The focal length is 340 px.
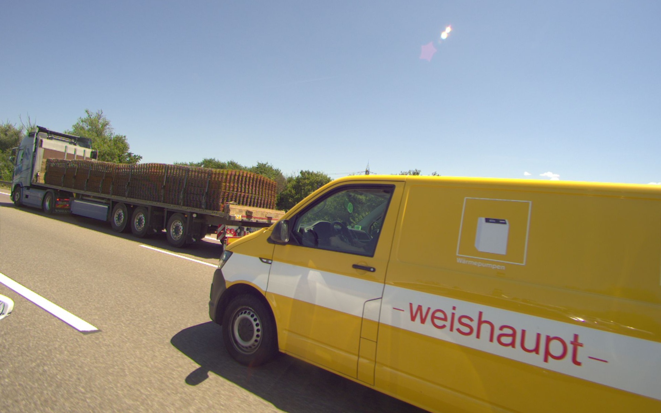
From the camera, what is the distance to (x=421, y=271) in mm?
2424

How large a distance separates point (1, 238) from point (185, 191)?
168 inches

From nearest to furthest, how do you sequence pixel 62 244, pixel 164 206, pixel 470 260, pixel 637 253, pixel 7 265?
1. pixel 637 253
2. pixel 470 260
3. pixel 7 265
4. pixel 62 244
5. pixel 164 206

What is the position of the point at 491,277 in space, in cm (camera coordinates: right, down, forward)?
(104, 39, 221)

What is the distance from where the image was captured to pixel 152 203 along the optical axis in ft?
36.0

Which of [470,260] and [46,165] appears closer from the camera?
[470,260]

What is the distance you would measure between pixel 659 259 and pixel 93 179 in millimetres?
16039

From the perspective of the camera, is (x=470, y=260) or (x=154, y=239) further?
(x=154, y=239)

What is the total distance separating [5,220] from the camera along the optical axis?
37.8ft

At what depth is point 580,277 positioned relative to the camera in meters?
2.00

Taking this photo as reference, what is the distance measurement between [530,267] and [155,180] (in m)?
11.5

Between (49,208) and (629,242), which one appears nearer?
(629,242)

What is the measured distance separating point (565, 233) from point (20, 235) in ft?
38.4

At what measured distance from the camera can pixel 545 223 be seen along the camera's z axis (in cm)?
217

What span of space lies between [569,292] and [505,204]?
24.8 inches

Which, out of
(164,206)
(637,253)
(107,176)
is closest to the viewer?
(637,253)

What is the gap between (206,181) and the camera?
9.78 meters

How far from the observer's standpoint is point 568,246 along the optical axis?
81.9 inches

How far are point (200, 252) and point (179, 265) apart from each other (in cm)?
208

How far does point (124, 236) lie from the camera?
11251 millimetres

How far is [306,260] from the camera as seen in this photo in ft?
9.94

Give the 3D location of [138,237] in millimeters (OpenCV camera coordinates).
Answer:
(-6532, 715, 11483)

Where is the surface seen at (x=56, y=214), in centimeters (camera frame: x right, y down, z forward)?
(-1165, -3, 1436)
